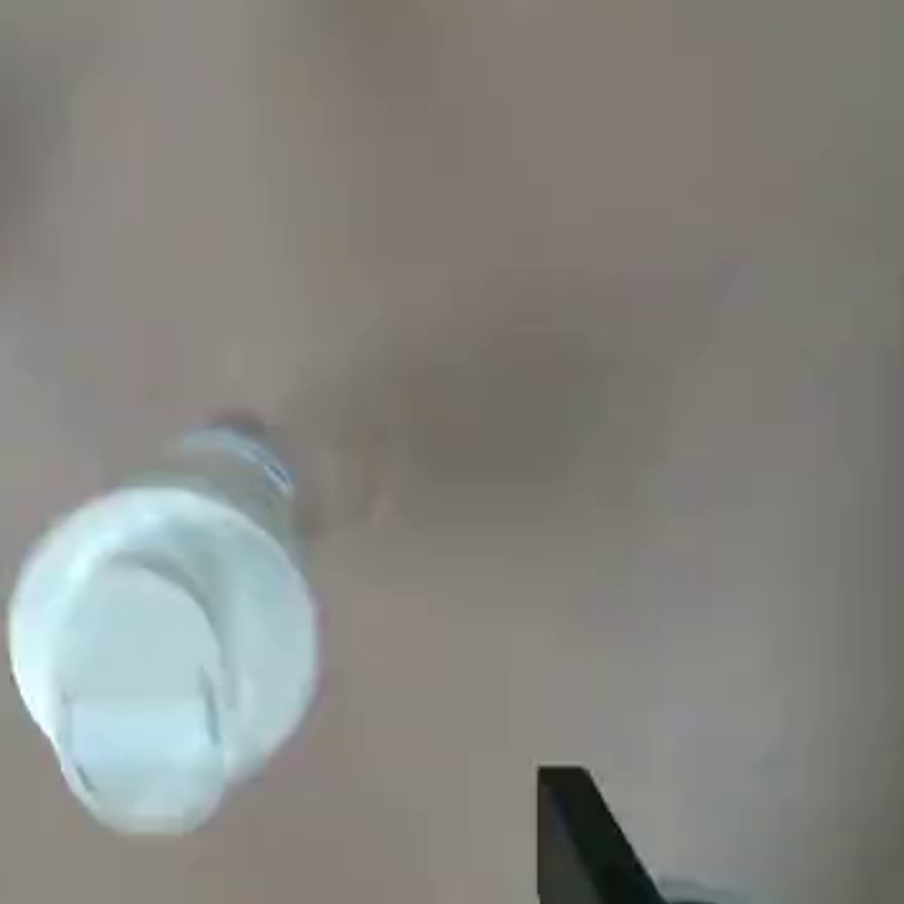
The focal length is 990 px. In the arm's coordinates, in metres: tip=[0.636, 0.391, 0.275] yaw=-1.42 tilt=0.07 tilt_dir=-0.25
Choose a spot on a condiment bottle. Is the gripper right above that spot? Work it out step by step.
Condiment bottle: pixel (166, 640)
Where the gripper would land: (266, 638)
Gap right in the image ≈ -0.021 m
Gap up in the image ≈ 0.005 m
Image right, in the arm's axes = (cos(yaw), sin(yaw)) = (cos(-1.42), sin(-1.42)) = (0.150, -0.989)
Image up, in the arm's axes = (-sin(yaw), cos(yaw)) = (0.989, 0.150)
Move = gap right × image right + gap up × image up = -0.021 × (0.150, -0.989) + 0.005 × (0.989, 0.150) = (0.002, 0.022) m
New position = tip + move = (0.636, 0.391) + (0.002, 0.022) = (0.638, 0.413) m
Distance to move = √(0.002² + 0.022²) = 0.022 m
Lined up (within 0.02 m)? 0.022 ≥ 0.02, so no
